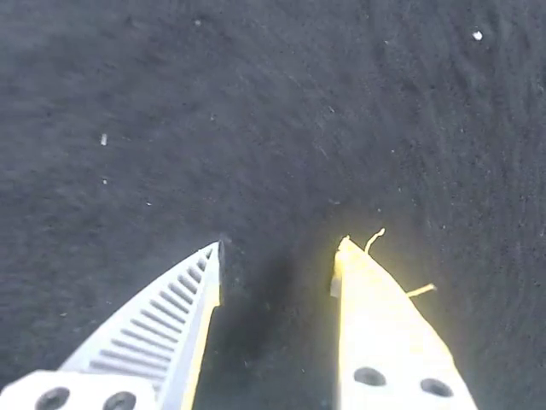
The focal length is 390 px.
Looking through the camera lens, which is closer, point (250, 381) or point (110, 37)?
point (110, 37)

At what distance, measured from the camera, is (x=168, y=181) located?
123 mm

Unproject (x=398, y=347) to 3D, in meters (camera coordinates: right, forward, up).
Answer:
(0.029, 0.083, -0.031)

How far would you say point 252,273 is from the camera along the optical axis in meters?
0.135

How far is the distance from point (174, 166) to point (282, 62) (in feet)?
0.159

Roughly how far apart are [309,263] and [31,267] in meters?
0.089

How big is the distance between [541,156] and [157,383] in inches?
6.69

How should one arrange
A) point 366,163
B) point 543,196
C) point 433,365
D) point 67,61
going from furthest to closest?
point 543,196 > point 366,163 > point 67,61 > point 433,365

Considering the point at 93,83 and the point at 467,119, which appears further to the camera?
the point at 467,119

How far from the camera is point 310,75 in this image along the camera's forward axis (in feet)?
0.425

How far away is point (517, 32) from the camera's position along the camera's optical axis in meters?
0.148

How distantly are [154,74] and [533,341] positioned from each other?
0.642 feet

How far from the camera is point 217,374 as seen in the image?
139 millimetres

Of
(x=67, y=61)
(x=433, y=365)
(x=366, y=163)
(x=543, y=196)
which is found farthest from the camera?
(x=543, y=196)

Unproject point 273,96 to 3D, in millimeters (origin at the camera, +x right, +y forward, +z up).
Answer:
(3, 127, 34)

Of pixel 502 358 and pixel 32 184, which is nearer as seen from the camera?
pixel 32 184

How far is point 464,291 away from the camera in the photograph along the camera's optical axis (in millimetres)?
161

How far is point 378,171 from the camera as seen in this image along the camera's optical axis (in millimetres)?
142

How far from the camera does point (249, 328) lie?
0.139 metres

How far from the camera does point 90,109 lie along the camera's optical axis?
0.376 feet

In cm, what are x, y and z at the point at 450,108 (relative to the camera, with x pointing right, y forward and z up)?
(7.0, 14.6, 3.4)

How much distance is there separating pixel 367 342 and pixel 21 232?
0.330ft

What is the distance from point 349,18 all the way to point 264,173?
0.193 ft
